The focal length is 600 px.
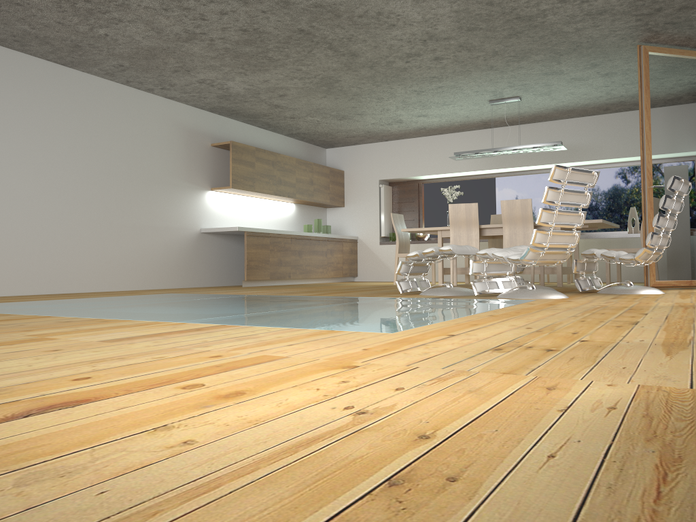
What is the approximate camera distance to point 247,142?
30.1 feet

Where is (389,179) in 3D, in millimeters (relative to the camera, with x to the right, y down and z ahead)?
(717, -1113, 10503)

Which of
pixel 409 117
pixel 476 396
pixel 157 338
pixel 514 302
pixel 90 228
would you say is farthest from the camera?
pixel 409 117

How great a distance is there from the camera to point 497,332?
7.34 feet

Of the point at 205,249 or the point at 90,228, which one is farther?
the point at 205,249

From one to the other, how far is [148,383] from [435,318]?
70.3 inches

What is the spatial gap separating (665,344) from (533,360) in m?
0.57

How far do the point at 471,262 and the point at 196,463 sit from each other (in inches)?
170

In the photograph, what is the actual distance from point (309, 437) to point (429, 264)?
4.89m

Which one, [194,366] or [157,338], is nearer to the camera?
[194,366]

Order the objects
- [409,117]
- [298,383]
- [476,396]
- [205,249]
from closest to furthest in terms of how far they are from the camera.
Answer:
[476,396] < [298,383] < [205,249] < [409,117]

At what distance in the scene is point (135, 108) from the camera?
24.0 feet

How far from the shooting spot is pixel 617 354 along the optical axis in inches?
65.5

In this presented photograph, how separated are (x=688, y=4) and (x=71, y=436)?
5823mm

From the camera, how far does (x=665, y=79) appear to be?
602 centimetres

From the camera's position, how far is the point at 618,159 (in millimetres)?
8766

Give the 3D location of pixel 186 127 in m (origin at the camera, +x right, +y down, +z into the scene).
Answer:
(-2.16, -1.54, 8.06)

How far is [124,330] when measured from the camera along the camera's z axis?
2443 mm

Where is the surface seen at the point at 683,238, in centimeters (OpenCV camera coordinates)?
(334, -5, 599)

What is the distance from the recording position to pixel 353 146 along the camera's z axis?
1088cm

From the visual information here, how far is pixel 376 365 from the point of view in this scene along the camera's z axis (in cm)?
152

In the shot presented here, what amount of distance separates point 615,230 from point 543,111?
2140mm

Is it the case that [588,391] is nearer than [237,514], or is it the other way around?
[237,514]
